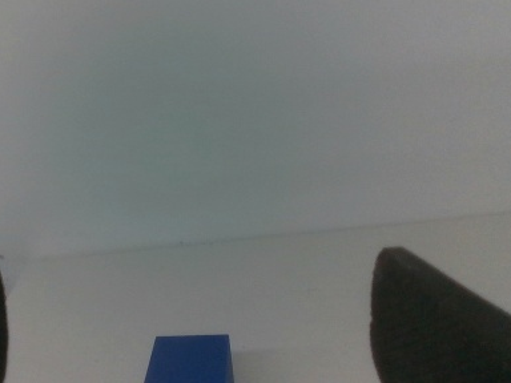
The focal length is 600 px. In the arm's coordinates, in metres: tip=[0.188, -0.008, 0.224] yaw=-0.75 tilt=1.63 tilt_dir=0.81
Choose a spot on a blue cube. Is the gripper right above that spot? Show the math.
Blue cube: pixel (190, 358)
Where the gripper would land: below the image
Gap right in the image ~ -0.006 m
Gap up in the image ~ 0.220 m
Image right, in the arm's axes = (cos(yaw), sin(yaw)) = (cos(-0.75), sin(-0.75)) = (0.732, -0.682)
Image up, in the arm's axes = (-sin(yaw), cos(yaw)) = (0.682, 0.732)
Move = gap right * image right + gap up * image up = -0.006 * (0.732, -0.682) + 0.220 * (0.682, 0.732) = (0.146, 0.165) m
Target = tip + move = (0.188, -0.008) + (0.146, 0.165) = (0.334, 0.157) m
Distance to move = sqrt(0.146**2 + 0.165**2) = 0.220 m
Lined up (within 0.02 m)? 0.220 >= 0.02, so no
